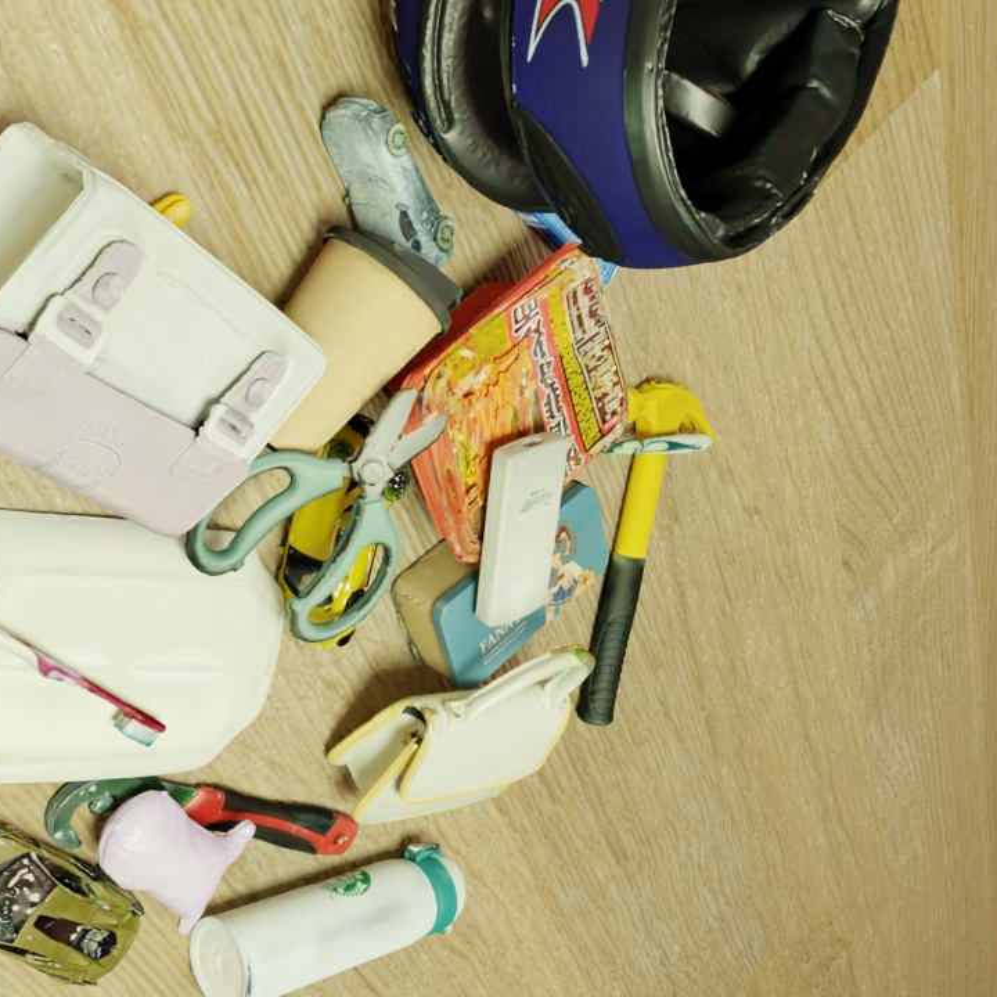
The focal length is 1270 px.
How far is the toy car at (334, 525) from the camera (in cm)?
80.4
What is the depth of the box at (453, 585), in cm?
93.4
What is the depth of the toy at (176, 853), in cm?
79.8
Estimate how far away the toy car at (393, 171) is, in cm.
75.7
